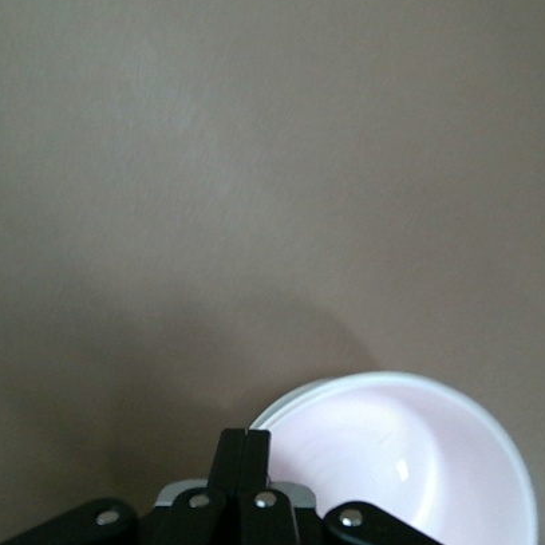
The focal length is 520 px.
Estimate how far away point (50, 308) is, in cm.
20.4
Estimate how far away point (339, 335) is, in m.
0.225
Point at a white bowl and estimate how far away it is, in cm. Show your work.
Pixel: (399, 442)
Endpoints: (266, 408), (534, 503)
Size in pixels = √((534 - 266)² + (503 - 408)²) = 284 px
Physical size ≈ 11.6 cm
Distance = focal length · physical size / size in pixels = 520 · 11.6 / 284 = 21.2 cm
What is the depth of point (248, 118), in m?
0.217
